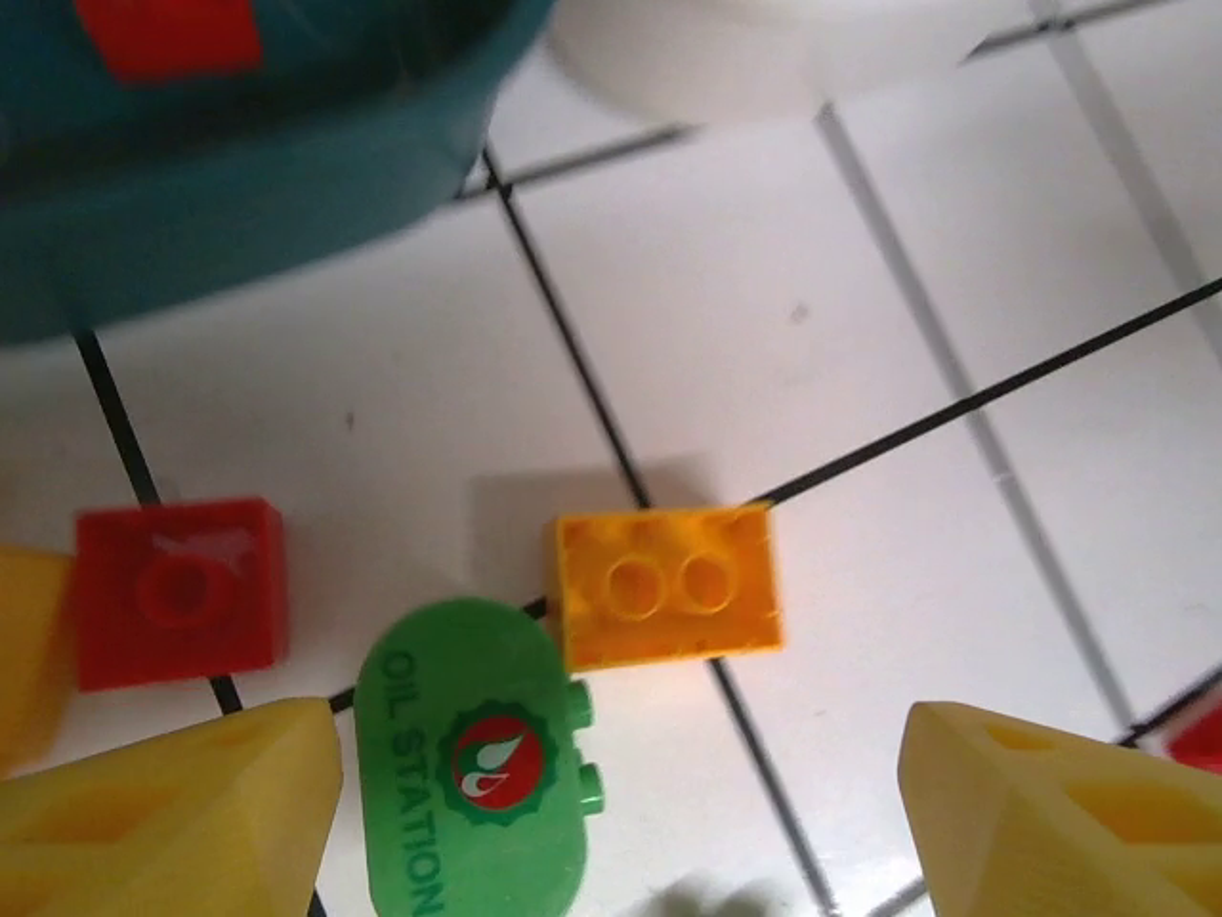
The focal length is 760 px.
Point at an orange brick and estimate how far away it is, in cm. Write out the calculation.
Pixel: (669, 587)
Endpoints: (551, 597), (776, 572)
Apparent size = sqrt((776 - 551)**2 + (597 - 572)**2) = 226 px
Physical size ~ 4.9 cm
Depth = focal length * physical size / apparent size = 760 * 4.9 / 226 = 16.5 cm
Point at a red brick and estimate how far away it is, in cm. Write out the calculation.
Pixel: (182, 591)
Endpoints: (170, 505), (185, 678)
Apparent size = sqrt((185 - 170)**2 + (678 - 505)**2) = 174 px
Physical size ~ 3.1 cm
Depth = focal length * physical size / apparent size = 760 * 3.1 / 174 = 13.5 cm
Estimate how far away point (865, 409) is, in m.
0.203
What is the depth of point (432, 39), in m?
0.186
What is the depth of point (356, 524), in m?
0.167
